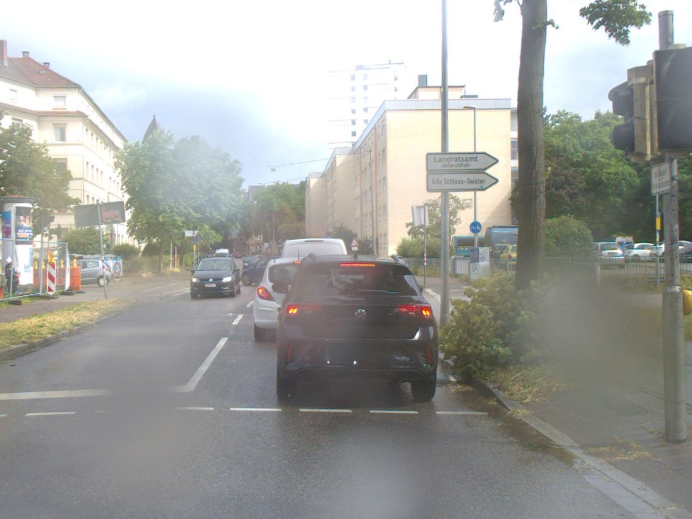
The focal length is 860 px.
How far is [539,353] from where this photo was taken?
1036 cm

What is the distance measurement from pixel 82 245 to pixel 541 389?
57.5 metres

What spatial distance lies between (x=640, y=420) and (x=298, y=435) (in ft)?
10.8

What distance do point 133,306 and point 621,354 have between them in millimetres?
17603

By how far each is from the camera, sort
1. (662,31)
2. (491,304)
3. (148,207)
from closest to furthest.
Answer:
(662,31) < (491,304) < (148,207)

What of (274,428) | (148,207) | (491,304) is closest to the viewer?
(274,428)

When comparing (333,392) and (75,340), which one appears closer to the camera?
(333,392)

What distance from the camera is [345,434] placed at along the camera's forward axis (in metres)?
8.17

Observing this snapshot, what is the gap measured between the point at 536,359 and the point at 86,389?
5.53 m

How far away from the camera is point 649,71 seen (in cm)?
716

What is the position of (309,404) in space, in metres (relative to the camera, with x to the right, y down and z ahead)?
(-0.38, 1.45, 8.92)

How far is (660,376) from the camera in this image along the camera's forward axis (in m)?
9.97

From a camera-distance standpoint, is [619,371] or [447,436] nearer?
[447,436]

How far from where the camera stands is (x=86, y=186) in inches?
3082

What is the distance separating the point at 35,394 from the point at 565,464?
6443mm

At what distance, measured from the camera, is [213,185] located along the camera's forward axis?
66.9 meters

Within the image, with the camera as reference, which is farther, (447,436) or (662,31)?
(447,436)

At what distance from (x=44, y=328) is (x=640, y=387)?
12566 mm

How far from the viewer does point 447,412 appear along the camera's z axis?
882cm

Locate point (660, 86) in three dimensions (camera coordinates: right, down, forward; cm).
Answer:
(246, -130, 687)

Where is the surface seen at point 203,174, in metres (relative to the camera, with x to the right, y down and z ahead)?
(-10.94, -6.21, 65.16)

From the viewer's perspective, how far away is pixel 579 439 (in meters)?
7.42

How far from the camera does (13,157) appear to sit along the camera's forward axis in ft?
129
